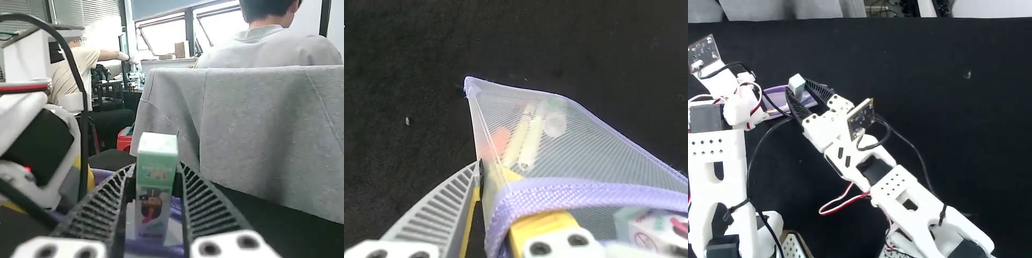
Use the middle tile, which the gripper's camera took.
Tell me if the surface at [638, 105] is beyond 190 mm from the camera. Return a boolean.
Answer:
true
The surface at [504, 224] is it farther from camera than the surface at [411, 104]? Return a boolean.
Answer:
false
Which of the surface at [440, 223] and the surface at [602, 62] is at the front, depth-wise?
Answer:
surface at [440, 223]
